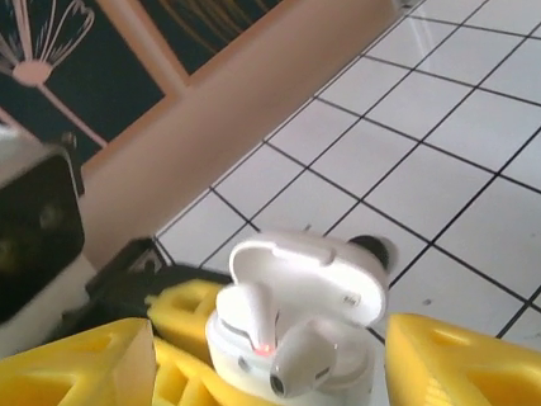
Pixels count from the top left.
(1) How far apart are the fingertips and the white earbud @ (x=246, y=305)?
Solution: approximately 3.5 centimetres
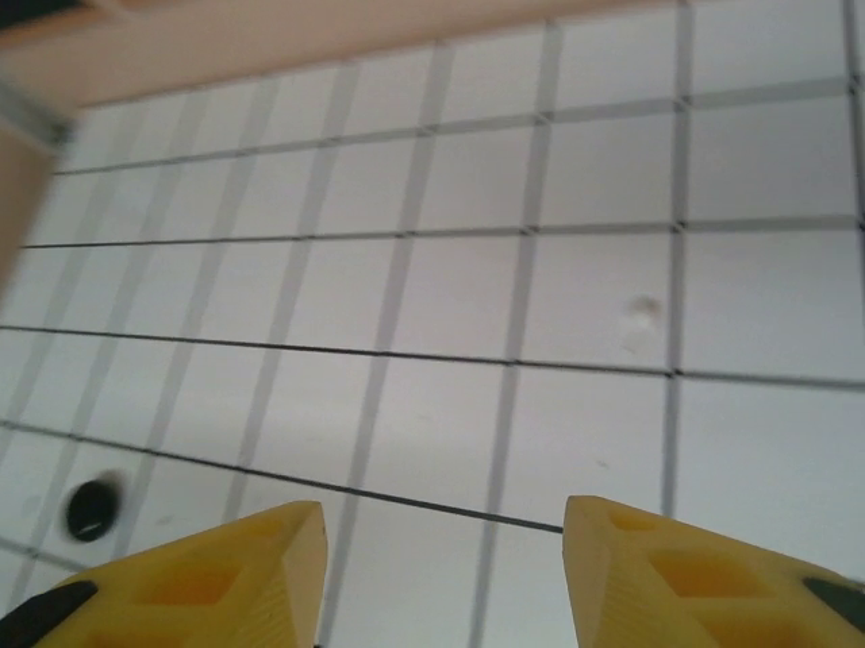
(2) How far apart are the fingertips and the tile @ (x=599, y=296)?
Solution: approximately 28.7 centimetres
